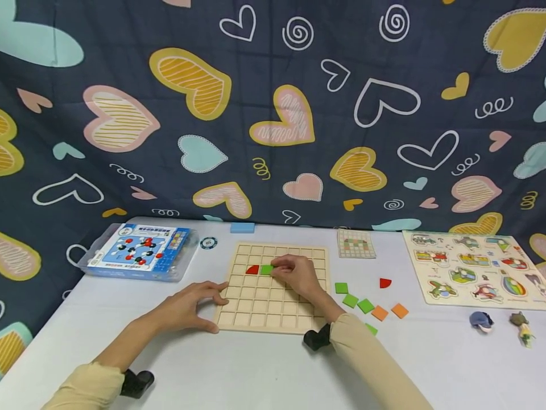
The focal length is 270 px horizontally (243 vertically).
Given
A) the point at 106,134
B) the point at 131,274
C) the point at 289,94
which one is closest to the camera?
the point at 289,94

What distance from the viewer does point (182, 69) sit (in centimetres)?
45.4

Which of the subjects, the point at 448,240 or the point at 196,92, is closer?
the point at 196,92

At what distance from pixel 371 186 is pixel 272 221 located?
10.41 inches

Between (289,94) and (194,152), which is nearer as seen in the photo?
(289,94)

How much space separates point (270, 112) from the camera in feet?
1.596

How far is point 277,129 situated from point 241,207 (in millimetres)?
240

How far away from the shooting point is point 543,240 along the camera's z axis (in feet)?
1.828

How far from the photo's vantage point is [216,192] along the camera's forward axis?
0.638 meters

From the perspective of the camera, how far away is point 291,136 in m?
0.513

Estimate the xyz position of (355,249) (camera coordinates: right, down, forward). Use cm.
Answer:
(20.1, 12.1, 63.8)

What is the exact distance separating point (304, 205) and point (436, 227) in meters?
0.355

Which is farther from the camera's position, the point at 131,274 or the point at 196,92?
the point at 131,274

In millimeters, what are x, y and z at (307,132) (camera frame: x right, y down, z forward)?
(65, -150, 503)

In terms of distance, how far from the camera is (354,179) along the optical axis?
0.568 metres

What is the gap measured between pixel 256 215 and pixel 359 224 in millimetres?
268

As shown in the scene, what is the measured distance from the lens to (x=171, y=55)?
44.0 centimetres

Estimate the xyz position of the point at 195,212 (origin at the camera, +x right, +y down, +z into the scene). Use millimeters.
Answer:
(-189, 20, 695)

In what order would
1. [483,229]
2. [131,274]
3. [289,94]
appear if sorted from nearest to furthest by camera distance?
[289,94], [131,274], [483,229]

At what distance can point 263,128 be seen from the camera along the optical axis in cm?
51.0

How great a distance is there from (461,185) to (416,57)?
32.1cm

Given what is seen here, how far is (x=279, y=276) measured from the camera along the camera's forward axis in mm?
548

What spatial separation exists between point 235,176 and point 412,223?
18.17 inches
